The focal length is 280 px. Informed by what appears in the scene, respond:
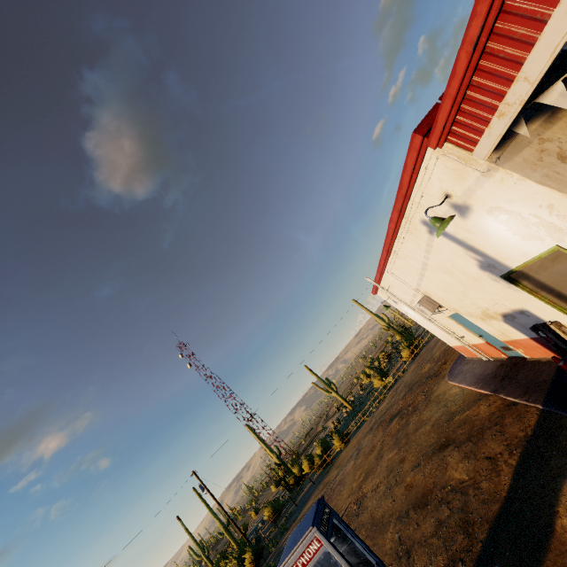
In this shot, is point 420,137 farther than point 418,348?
No

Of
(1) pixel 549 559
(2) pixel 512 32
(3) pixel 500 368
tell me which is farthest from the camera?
(3) pixel 500 368

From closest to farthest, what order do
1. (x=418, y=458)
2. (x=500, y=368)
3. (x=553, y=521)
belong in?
(x=553, y=521), (x=500, y=368), (x=418, y=458)

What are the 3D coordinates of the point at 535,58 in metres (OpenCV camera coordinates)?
(2.29, -2.05, 2.58)

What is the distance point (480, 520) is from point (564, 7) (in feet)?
26.1

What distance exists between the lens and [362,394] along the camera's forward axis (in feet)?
153

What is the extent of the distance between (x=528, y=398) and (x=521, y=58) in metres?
7.62

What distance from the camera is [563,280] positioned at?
476 centimetres

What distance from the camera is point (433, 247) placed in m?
6.64

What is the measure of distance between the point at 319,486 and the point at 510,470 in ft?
70.2

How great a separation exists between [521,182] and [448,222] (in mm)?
1011

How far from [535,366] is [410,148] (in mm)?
7300

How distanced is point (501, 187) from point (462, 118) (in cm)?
118

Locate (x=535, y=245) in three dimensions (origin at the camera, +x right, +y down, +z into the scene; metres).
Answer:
(3.97, -0.59, 4.46)

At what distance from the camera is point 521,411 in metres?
6.93

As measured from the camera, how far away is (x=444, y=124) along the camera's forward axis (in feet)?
12.0

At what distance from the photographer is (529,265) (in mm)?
5020

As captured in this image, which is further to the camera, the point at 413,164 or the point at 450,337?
the point at 450,337

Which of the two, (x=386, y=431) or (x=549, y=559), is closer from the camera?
(x=549, y=559)

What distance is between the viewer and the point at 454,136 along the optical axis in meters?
3.84

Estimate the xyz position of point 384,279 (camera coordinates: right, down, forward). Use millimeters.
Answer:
(4046, -160, 11406)

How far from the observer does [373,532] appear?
933 cm

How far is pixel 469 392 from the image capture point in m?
10.3
